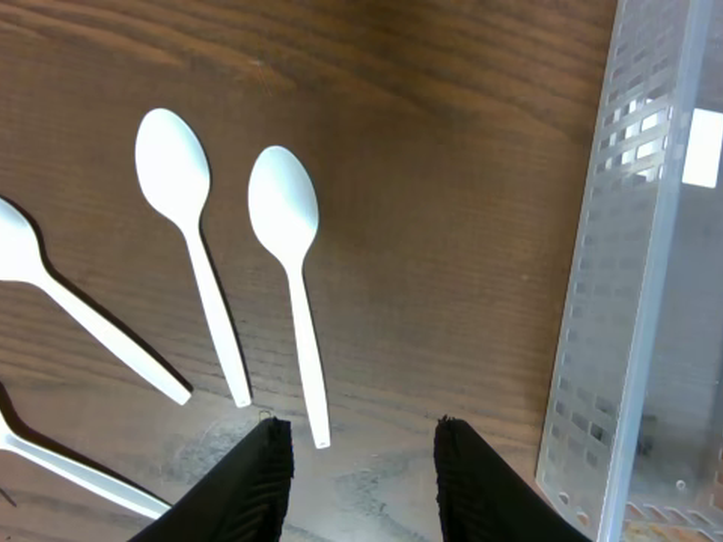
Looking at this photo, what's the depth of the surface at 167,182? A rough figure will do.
27 cm
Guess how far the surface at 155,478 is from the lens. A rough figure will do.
27 cm
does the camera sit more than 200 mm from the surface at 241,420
yes
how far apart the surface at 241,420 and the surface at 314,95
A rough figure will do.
19 cm
